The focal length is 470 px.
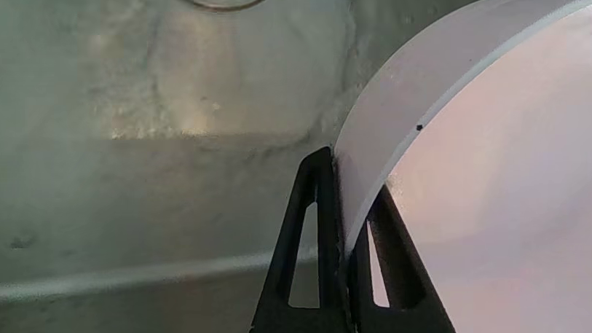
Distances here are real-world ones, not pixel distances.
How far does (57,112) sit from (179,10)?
107mm

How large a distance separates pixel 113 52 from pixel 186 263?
17.4 cm

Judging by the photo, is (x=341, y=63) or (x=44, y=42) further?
(x=341, y=63)

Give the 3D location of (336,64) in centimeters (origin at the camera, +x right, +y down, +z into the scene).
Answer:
(3.3, -8.2, 38.8)

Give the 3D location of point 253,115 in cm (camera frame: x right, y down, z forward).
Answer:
(-3.3, -4.0, 37.3)

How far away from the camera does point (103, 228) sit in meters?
0.352

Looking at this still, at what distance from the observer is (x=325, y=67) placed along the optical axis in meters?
0.385

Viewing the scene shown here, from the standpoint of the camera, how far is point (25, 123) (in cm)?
30.7

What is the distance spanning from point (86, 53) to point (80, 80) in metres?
0.018

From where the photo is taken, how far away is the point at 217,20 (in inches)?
13.27

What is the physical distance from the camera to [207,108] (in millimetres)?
355

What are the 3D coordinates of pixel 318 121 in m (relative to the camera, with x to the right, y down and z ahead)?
(0.019, -0.037, 0.399)

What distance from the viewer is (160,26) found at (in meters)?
0.321

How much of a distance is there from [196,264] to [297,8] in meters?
0.218

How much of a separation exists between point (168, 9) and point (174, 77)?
0.046 meters

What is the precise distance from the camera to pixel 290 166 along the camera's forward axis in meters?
0.402

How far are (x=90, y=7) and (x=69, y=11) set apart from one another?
0.013 m

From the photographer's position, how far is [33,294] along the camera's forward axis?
34.5cm

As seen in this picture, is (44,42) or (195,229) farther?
(195,229)

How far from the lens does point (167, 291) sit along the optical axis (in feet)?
1.195

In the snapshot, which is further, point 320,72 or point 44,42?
point 320,72
